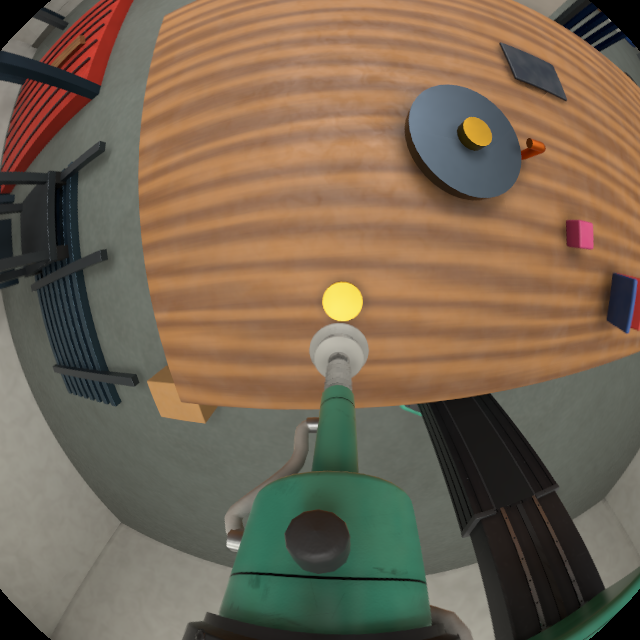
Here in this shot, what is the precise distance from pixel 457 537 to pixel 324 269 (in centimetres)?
341.6

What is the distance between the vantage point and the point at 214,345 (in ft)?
1.32

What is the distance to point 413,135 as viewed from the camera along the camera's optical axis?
24.5 cm

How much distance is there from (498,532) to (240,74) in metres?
1.02

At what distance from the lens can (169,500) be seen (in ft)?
6.69

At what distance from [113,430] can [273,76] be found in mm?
2917

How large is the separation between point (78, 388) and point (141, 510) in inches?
97.62

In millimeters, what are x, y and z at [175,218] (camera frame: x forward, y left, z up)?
(342, 236, 166)

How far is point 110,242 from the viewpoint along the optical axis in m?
1.19

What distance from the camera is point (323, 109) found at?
0.28 m

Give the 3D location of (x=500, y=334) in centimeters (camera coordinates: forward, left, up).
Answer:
(34.8, -30.4, -2.4)

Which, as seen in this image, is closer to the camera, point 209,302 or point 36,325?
point 209,302

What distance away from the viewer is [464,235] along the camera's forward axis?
0.31 m

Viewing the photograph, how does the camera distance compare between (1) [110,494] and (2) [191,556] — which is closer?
(1) [110,494]

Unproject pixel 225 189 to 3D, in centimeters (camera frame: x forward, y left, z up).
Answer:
(32.4, 14.1, 19.5)

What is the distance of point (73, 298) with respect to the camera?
1.27 metres

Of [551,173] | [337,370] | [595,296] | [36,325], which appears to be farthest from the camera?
[36,325]

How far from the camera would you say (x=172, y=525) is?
2.36 meters

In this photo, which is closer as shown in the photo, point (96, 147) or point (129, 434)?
point (96, 147)

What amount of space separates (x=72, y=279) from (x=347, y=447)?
2200 millimetres

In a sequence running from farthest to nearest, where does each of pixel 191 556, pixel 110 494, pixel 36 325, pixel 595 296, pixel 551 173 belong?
1. pixel 191 556
2. pixel 110 494
3. pixel 36 325
4. pixel 595 296
5. pixel 551 173

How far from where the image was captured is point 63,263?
1.19 meters

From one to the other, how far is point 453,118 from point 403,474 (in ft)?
6.28
